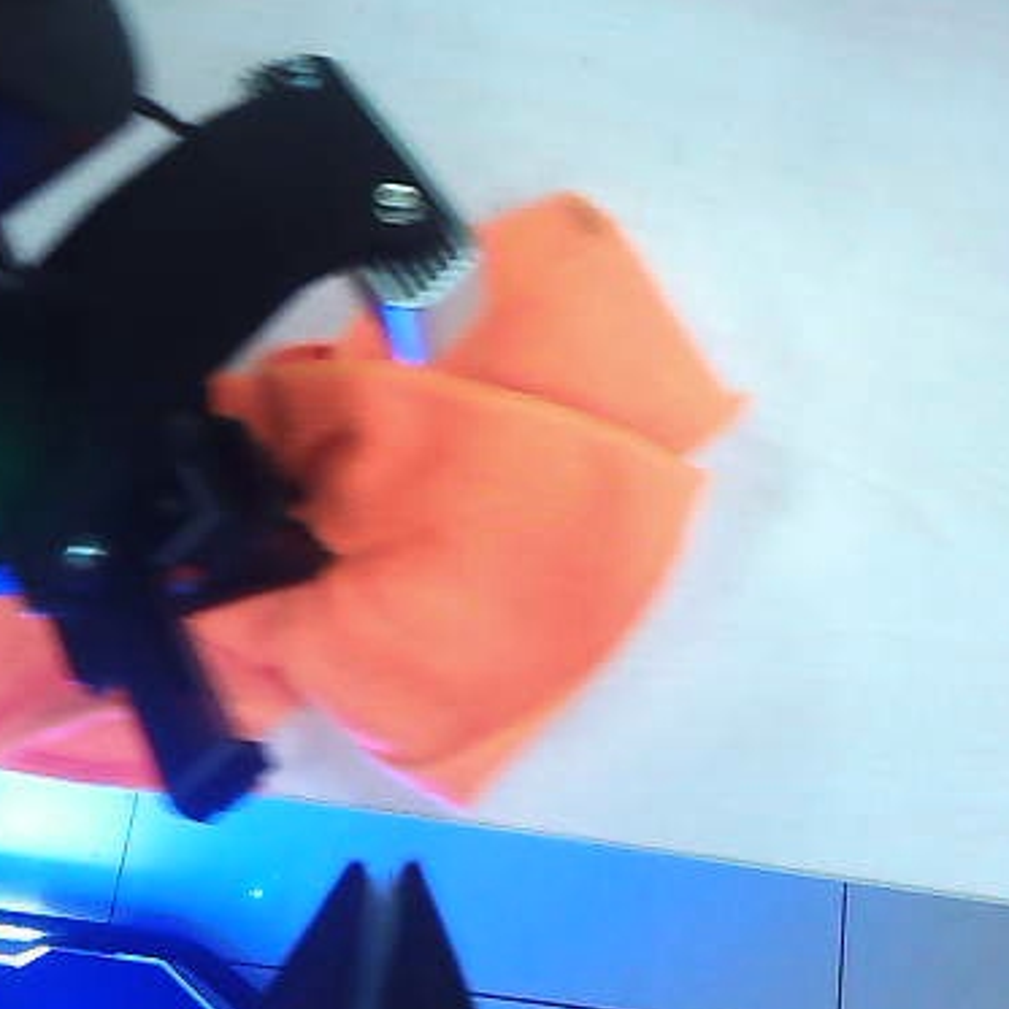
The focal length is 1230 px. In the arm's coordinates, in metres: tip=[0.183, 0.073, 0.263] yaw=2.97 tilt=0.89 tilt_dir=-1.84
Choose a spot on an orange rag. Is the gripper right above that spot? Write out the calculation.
Orange rag: at (499, 496)
Where the gripper would land: (359, 838)
Gap right in the picture ≈ 0.031 m
Gap up in the picture ≈ 0.086 m
Picture right, in the arm's axes = (cos(yaw), sin(yaw)) = (cos(2.97), sin(2.97)) = (-0.985, 0.171)
Picture up, in the arm's axes = (-sin(yaw), cos(yaw)) = (-0.171, -0.985)
Move = gap right × picture right + gap up × picture up = 0.031 × (-0.985, 0.171) + 0.086 × (-0.171, -0.985) = (-0.045, -0.079) m
New position = tip + move = (0.183, 0.073) + (-0.045, -0.079) = (0.138, -0.006) m
Distance to move = √((-0.045)² + (-0.079)²) = 0.091 m
Lined up (within 0.02 m)? 0.091 ≥ 0.02, so no
